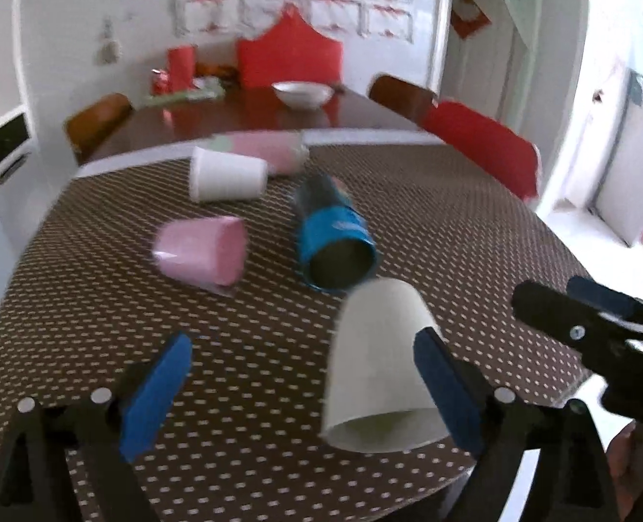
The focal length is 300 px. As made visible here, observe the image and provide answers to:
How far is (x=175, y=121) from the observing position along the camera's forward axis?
0.67 meters

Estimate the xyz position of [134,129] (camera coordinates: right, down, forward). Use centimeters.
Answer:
(-49.6, -35.1, 62.9)

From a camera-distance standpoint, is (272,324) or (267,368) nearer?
(267,368)

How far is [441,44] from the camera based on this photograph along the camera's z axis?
1.23 metres

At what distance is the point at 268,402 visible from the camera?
0.645 ft

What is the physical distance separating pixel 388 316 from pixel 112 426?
156mm

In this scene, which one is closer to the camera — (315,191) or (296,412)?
(296,412)

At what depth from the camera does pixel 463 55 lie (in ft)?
5.86

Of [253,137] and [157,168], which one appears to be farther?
[157,168]

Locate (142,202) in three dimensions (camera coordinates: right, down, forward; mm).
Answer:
(-257, -83, 368)

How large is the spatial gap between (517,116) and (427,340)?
2.40 m

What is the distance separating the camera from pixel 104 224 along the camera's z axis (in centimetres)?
32.6

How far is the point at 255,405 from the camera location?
7.64 inches

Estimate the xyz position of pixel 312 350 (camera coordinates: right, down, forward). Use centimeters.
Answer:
(-0.7, 7.2, 23.4)

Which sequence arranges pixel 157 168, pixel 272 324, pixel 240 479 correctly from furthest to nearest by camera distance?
pixel 157 168
pixel 272 324
pixel 240 479

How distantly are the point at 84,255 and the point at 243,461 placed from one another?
30.0 centimetres

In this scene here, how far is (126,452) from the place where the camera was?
54 mm

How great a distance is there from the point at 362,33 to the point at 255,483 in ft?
5.20

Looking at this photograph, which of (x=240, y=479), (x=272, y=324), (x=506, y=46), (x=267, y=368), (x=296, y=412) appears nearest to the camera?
(x=240, y=479)

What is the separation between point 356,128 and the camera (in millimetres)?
663

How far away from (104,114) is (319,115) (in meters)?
0.70

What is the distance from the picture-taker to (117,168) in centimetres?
45.0

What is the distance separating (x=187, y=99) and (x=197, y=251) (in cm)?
92.0
